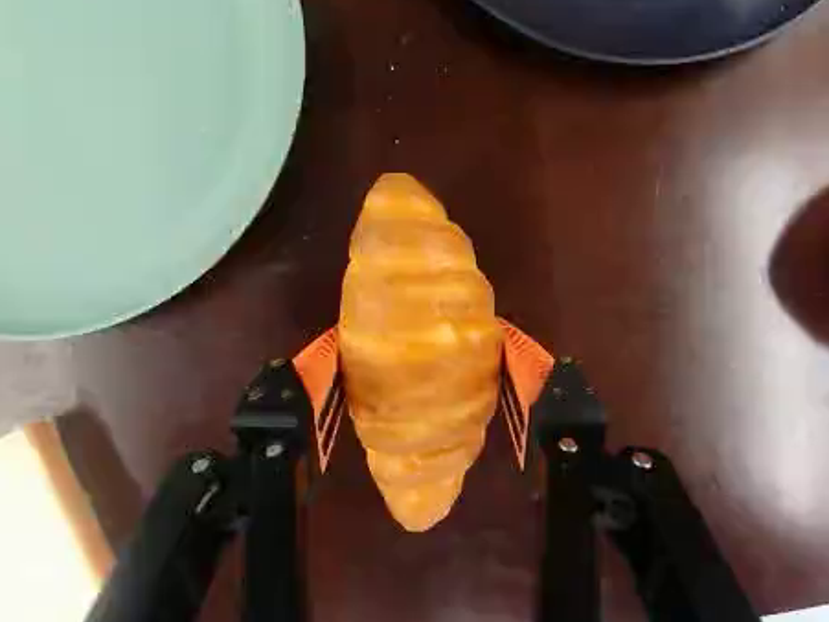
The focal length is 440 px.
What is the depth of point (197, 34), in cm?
19.9
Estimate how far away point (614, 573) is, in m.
0.218
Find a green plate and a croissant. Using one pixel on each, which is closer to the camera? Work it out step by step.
Green plate: at (61, 28), depth ~ 20.0 cm
Croissant: at (416, 332), depth ~ 14.9 cm
Comparison: 14.9 < 20.0
Answer: croissant
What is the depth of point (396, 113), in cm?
21.2
